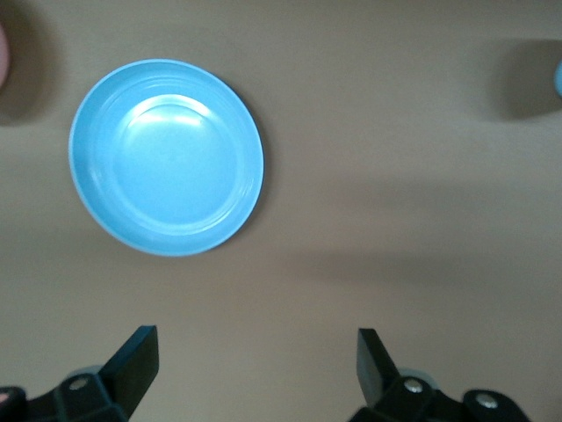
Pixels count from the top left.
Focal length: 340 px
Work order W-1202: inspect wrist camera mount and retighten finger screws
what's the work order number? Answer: It's W-1202.
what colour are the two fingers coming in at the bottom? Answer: They're black.
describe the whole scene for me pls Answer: A glossy blue plate sits left of centre in the upper part of the view, on a plain greyish-beige surface with soft shadows. Two black gripper fingers with visible screws come in from the bottom. A bit of something pink is cut off at the left edge and a bit of something blue at the right edge.
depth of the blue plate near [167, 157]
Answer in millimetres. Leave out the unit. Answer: 362
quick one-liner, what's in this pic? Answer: A round blue plate on a plain greyish-beige surface, with two black gripper fingers at the bottom of the frame.
